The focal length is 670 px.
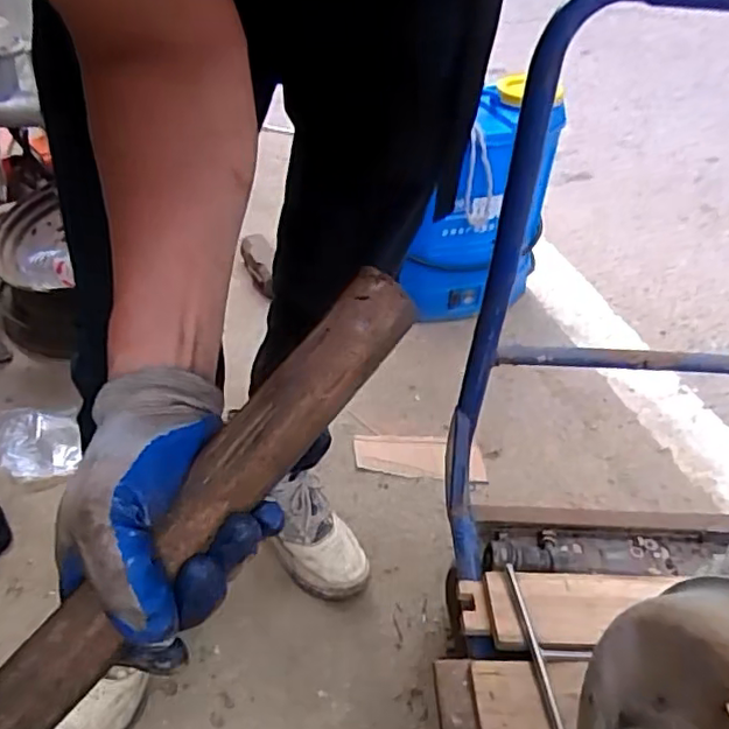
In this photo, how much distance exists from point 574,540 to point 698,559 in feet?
0.477

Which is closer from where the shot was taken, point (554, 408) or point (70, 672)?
point (70, 672)

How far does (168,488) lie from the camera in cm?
30.2

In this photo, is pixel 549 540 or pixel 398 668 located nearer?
pixel 549 540

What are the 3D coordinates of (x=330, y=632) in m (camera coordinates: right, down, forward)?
(-0.048, 0.380, 0.931)

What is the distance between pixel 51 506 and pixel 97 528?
2.820 feet

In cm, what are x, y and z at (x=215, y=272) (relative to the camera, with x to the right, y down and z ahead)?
(-8.2, -5.0, 36.7)

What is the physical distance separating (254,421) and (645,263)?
5.461ft

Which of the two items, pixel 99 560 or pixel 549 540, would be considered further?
pixel 549 540

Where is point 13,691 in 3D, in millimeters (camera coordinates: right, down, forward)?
(-154, 143, 284)

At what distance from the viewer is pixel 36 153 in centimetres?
133.6

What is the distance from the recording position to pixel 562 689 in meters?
0.586

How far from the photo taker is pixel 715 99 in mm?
2341

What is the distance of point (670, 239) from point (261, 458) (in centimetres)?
180.8

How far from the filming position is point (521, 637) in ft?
2.055

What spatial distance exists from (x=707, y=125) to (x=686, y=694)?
7.607 ft

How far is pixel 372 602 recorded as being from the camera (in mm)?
972

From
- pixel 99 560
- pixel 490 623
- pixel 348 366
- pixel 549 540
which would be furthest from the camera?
pixel 549 540

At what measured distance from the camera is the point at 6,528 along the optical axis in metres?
0.963

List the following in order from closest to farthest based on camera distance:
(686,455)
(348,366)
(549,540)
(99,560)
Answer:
1. (99,560)
2. (348,366)
3. (549,540)
4. (686,455)

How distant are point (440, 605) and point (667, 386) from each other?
0.723m

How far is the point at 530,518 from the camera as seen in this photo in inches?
30.99

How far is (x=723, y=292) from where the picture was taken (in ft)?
5.198
